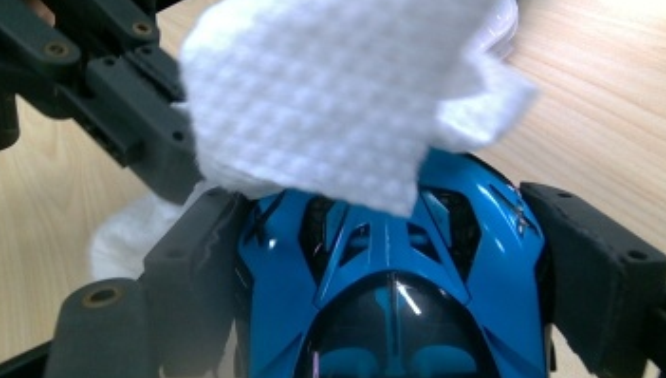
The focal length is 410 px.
1. Camera-to-point at <638, 92> range?
about 22.5 cm
2. Camera-to-glossy blue plastic toy car @ <391, 318> range?
about 6.8 cm
3. Camera-to-point at <621, 118> range?
about 21.7 cm
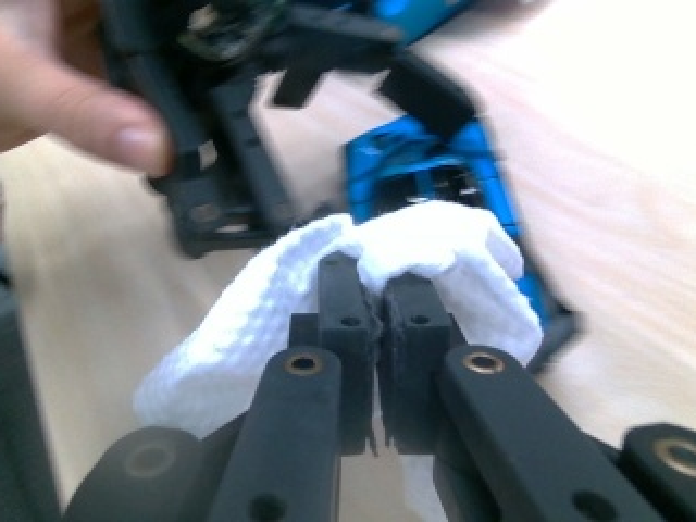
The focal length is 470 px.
4. Camera-to-white wipe @ <453, 255> range?
about 8.1 cm
5. Camera-to-point at <499, 116> range?
about 24.7 cm
6. Camera-to-point at <257, 59> range?
about 16.4 cm
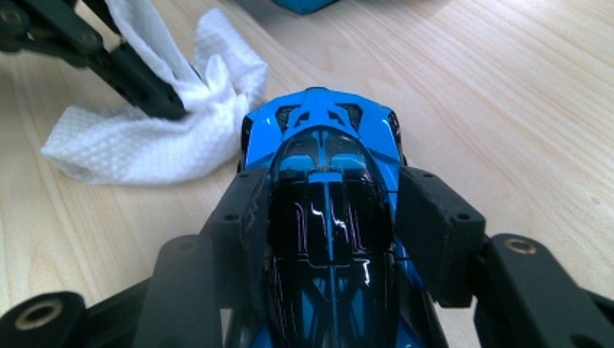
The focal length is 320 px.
7. Camera-to-wipe @ <160, 138> range?
about 14.2 cm
8. Camera-to-point at <358, 247> range?
about 9.5 cm
9. Camera-to-point at <106, 205> range?
about 14.3 cm
